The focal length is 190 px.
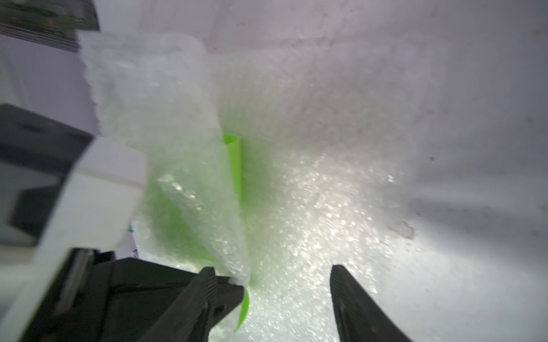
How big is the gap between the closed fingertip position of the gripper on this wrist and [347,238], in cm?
6.4

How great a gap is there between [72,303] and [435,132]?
0.19 metres

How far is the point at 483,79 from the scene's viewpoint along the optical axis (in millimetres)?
78

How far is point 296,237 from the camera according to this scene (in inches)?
6.37

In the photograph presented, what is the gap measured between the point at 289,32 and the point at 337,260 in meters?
0.15

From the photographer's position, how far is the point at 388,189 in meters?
0.11

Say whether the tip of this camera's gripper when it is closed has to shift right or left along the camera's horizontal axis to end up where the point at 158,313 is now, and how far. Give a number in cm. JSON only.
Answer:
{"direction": "left", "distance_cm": 6.6}

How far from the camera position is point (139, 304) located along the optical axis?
0.11 meters

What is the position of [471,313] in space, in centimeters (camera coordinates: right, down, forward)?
(10.2, 7.0, 9.7)

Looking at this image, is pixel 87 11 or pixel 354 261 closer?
pixel 354 261

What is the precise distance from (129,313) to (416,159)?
17.0 cm

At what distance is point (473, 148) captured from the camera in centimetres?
8.4

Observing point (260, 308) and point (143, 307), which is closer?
point (143, 307)

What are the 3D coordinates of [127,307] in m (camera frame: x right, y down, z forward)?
(-0.077, 0.071, 0.104)

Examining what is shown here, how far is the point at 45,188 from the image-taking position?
0.208 feet

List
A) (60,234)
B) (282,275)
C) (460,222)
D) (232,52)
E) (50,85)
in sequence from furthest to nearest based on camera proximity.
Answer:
(50,85) → (282,275) → (232,52) → (460,222) → (60,234)

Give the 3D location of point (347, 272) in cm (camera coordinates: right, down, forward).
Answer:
(3.4, 4.3, 8.5)

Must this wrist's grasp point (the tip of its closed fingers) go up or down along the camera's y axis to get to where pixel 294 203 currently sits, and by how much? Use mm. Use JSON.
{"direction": "up", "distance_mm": 24}

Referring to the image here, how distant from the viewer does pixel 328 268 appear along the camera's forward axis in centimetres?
14.8

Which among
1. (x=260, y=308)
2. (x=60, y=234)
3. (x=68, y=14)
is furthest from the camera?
(x=68, y=14)

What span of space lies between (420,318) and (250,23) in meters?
0.21

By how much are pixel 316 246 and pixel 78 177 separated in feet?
0.47

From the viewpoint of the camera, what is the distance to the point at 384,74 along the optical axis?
0.322ft

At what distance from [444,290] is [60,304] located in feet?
0.64

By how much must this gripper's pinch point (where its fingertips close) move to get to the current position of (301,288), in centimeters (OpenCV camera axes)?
(2.7, 5.0, 7.6)

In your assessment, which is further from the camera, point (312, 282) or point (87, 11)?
point (87, 11)

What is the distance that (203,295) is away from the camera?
0.08 m
